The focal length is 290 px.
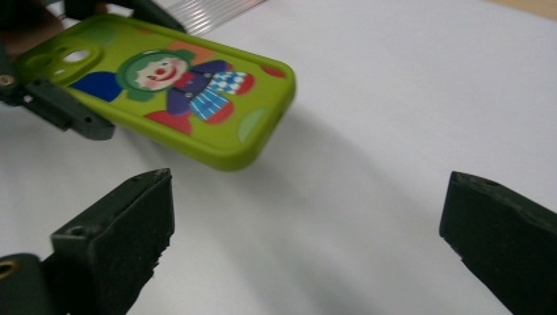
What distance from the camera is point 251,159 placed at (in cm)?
13.5

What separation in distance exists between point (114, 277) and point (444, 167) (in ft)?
0.68

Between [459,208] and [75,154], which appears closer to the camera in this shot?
[459,208]

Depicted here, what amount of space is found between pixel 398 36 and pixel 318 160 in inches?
6.93

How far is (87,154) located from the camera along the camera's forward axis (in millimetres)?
252

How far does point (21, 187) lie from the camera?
0.24m

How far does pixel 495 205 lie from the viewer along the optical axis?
72 millimetres

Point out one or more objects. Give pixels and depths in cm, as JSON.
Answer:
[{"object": "case", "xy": [163, 84], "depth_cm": 15.4}]

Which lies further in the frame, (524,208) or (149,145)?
(149,145)

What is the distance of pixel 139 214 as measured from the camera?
0.07 m

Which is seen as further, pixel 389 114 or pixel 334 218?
pixel 389 114

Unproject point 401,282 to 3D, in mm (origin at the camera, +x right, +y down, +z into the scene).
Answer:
(70, 72, 162)

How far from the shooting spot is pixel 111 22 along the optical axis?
182mm

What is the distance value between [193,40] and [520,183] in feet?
0.76

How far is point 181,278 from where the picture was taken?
0.18 meters

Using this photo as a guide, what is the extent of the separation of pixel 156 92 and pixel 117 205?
0.10 metres

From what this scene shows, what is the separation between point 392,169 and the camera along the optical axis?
20.5 centimetres

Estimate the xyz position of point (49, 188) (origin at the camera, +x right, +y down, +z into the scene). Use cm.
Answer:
(-19.0, 2.6, 23.5)
